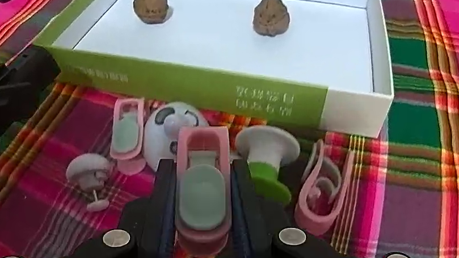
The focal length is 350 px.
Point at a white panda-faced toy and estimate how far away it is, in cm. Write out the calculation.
Position in the image: (161, 128)
Endpoints: (143, 155), (192, 107)
Size in pixels = sqrt((192 - 143)^2 + (155 - 107)^2) = 69 px
Physical size: about 3.8 cm
Depth = focal length * physical size / size in pixels = 350 * 3.8 / 69 = 19.3 cm
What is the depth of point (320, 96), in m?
0.181
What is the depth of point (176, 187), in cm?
10.6
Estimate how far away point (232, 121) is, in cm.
21.2
